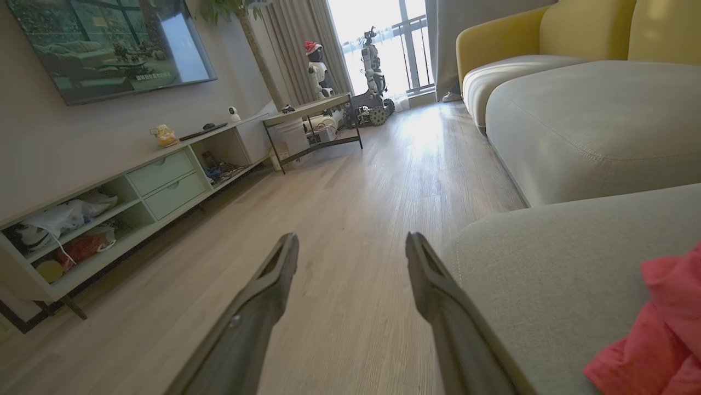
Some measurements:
<question>Which of these two is further from the camera: the point at (41, 247), the point at (317, 168)?
A. the point at (317, 168) B. the point at (41, 247)</question>
<answer>A.</answer>
<question>Give me the range from the camera to the point at (419, 107).
A. 322.6cm B. 91.7cm C. 172.0cm D. 48.9cm</question>
<answer>A.</answer>
<question>Distance from the point at (41, 247) to the point at (470, 20)?
A. 354.7cm B. 165.1cm</question>
<answer>A.</answer>
<question>The point at (317, 168) to the point at (388, 293), how far?
A. 258.5cm B. 154.3cm C. 433.0cm</question>
<answer>B.</answer>
<question>Please report the distance between the lens and the point at (388, 293).
A. 35.6cm B. 16.2cm C. 7.4cm D. 78.2cm</question>
<answer>D.</answer>
<question>I'd like to know which is nearer the camera: the point at (103, 311) or the point at (470, 20).
A. the point at (470, 20) B. the point at (103, 311)</question>
<answer>B.</answer>
<question>Find out if the point at (399, 220) is farther than 200cm from the camera
A. Yes B. No</question>
<answer>B.</answer>
<question>Estimate the distance that separates the point at (103, 311) and the point at (419, 107).
A. 59.6cm B. 321.6cm C. 183.4cm D. 104.6cm</question>
<answer>B.</answer>
